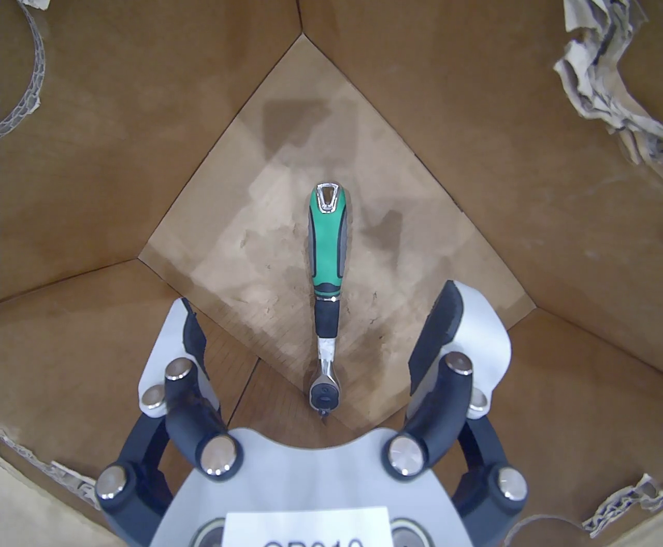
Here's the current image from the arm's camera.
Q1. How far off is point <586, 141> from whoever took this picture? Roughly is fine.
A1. From the lens, point <586, 141> is about 7 cm away.

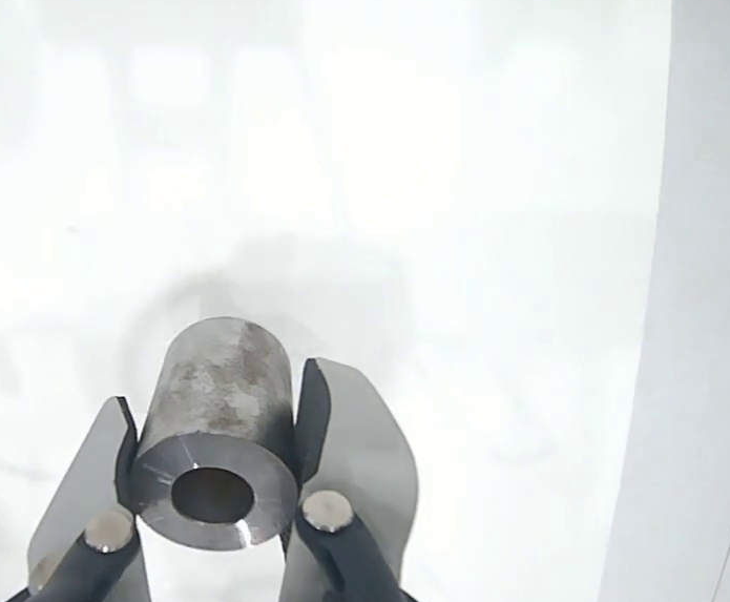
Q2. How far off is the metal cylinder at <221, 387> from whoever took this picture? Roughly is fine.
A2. From the lens, the metal cylinder at <221, 387> is about 10 cm away.

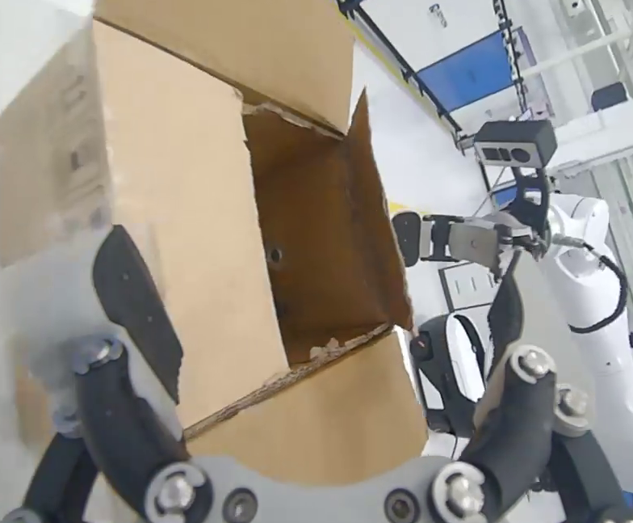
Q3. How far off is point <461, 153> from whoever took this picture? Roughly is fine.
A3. From the lens, point <461, 153> is about 577 cm away.

